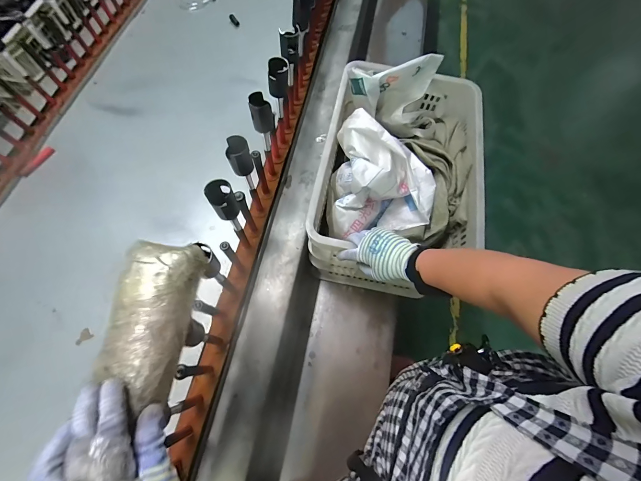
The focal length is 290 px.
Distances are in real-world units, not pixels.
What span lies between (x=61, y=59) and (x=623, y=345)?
135.4 centimetres

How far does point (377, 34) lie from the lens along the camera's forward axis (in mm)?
1507

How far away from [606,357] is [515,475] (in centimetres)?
9.8

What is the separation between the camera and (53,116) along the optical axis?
855 millimetres

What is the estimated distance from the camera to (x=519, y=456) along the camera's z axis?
7.54 inches

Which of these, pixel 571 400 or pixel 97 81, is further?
pixel 97 81

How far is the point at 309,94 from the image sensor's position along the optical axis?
3.160 ft

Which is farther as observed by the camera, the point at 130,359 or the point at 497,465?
the point at 130,359

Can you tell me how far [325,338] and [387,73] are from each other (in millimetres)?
700

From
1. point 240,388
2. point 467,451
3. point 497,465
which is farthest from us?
point 240,388

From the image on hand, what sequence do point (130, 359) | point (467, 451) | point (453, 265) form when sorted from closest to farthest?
point (467, 451)
point (130, 359)
point (453, 265)

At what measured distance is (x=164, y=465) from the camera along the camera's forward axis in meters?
0.26

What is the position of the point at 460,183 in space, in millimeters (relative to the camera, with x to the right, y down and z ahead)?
(341, -139, 712)

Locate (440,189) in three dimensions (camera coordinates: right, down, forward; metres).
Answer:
(0.279, -0.117, 0.678)

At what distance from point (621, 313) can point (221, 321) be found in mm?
597

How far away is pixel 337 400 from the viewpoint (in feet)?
2.50

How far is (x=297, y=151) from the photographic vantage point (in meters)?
0.84

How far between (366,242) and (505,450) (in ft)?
1.29

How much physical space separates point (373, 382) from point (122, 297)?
0.68 metres

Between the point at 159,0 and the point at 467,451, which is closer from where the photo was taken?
the point at 467,451

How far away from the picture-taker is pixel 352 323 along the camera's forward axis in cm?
83.0

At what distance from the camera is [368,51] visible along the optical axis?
1.41 metres

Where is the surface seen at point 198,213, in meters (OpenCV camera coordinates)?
(-0.319, -0.071, 0.762)
